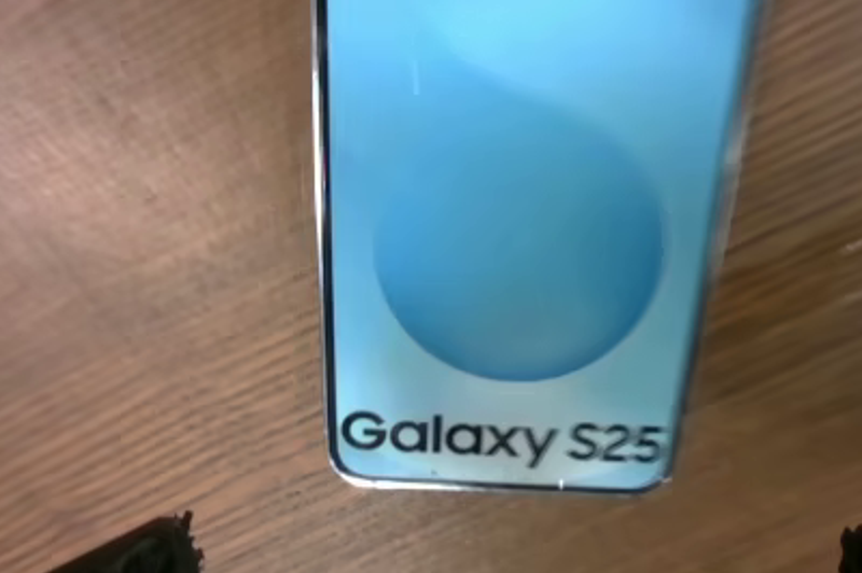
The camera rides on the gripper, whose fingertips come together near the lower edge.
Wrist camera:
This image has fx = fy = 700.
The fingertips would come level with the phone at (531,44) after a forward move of 2 inches.
